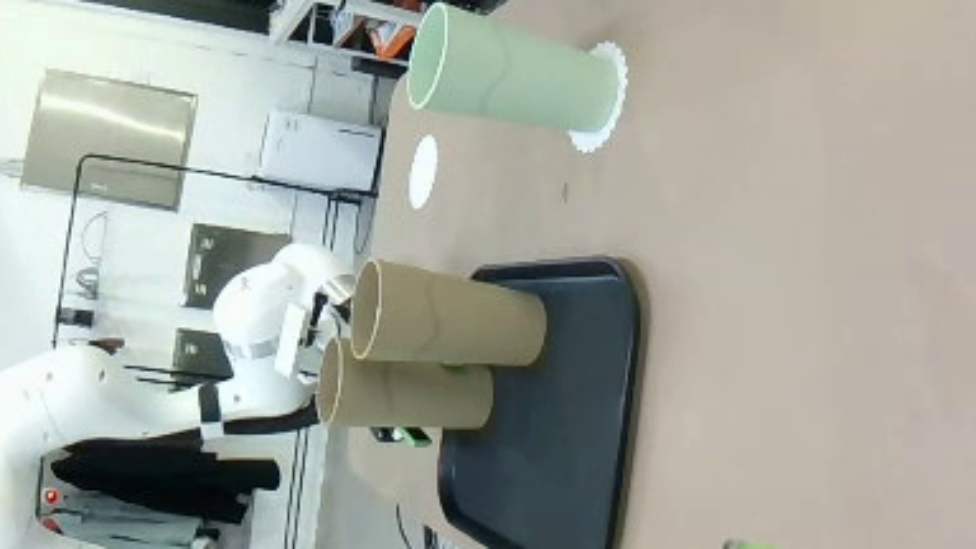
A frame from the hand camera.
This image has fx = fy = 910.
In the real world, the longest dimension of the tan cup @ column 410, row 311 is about 17 cm.
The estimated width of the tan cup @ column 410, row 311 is 7 cm.
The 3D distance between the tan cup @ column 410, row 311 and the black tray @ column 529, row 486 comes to 19 cm.
